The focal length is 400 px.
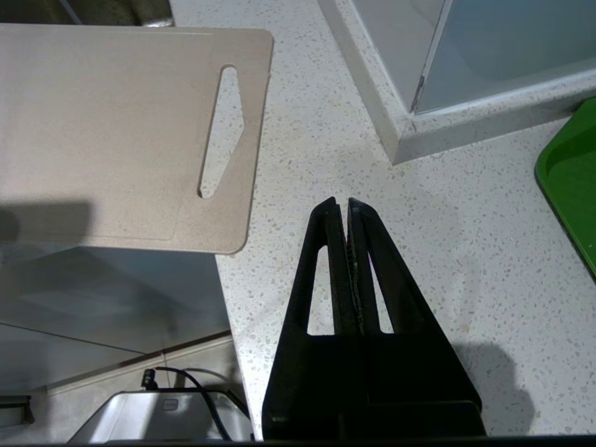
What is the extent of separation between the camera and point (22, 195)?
1.186ft

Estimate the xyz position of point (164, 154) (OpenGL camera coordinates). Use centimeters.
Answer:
(-12.6, 6.4, -37.4)

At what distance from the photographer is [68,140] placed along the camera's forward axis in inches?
15.05

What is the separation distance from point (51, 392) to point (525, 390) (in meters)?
1.308

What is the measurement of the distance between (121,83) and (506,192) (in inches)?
15.38

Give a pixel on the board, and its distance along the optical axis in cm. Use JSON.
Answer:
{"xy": [75, 123], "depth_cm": 39.0}

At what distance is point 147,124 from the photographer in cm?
38.7

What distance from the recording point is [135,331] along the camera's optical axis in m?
0.811

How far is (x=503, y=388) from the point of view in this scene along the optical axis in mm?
288

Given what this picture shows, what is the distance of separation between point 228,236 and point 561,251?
0.285 metres

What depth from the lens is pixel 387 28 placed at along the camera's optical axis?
1.033 feet

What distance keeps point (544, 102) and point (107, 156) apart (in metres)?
0.399

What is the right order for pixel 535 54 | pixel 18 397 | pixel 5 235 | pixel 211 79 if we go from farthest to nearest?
pixel 18 397
pixel 211 79
pixel 5 235
pixel 535 54

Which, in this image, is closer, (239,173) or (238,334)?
(238,334)

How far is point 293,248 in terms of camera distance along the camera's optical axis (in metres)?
0.336

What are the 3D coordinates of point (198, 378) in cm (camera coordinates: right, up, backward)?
(-29.0, -45.2, -115.1)

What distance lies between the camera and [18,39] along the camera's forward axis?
434 millimetres
